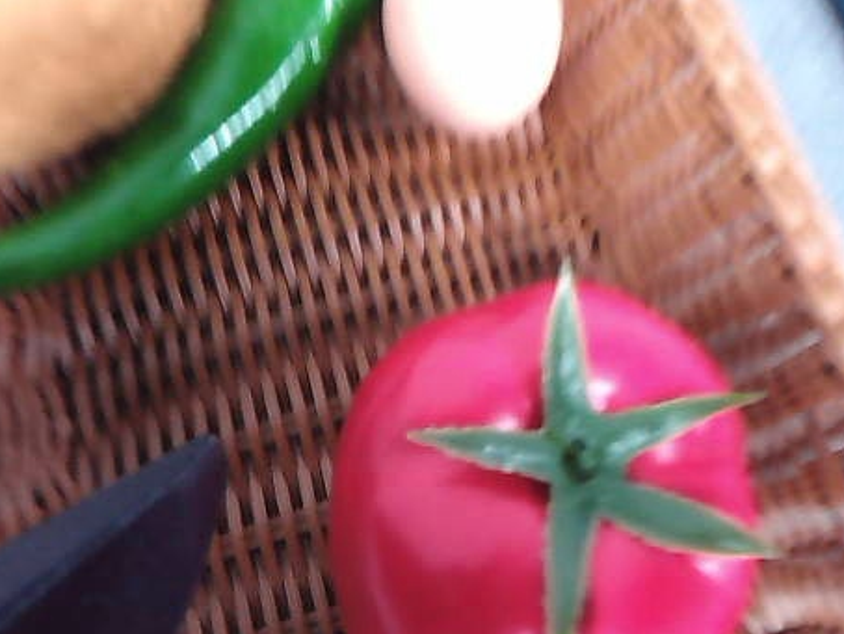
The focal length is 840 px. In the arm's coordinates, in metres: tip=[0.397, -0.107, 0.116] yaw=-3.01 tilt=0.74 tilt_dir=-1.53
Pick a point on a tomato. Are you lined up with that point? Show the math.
Tomato: pixel (545, 517)
Spot straight below the gripper: (542, 460)
Gap right in the image ~ 0.000 m
Gap up in the image ~ -0.008 m
Image right, in the arm's axes = (cos(yaw), sin(yaw)) = (cos(-3.01), sin(-3.01)) = (-0.991, -0.131)
Image up, in the arm's axes = (-sin(yaw), cos(yaw)) = (0.131, -0.991)
Move = gap right * image right + gap up * image up = 0.000 * (-0.991, -0.131) + (-0.008) * (0.131, -0.991) = (-0.001, 0.008) m
Goal = tip + move = (0.397, -0.107) + (-0.001, 0.008) = (0.396, -0.099) m
Length of the move = sqrt((-0.001)**2 + 0.008**2) = 0.008 m
Lined up (within 0.02 m)? 0.008 < 0.02, so yes
